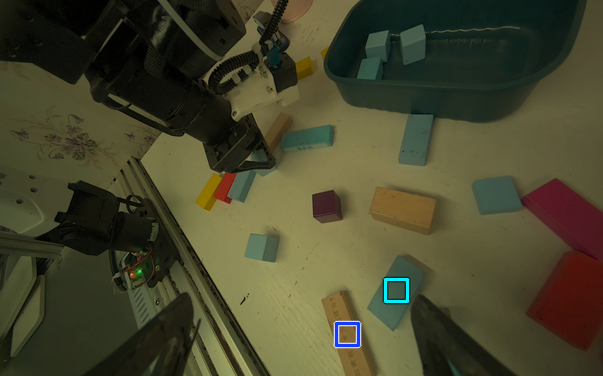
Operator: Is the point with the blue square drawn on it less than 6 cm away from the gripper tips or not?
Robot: no
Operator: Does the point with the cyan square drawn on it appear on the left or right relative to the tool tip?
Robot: right
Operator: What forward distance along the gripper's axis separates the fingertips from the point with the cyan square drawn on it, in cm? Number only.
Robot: 8.2
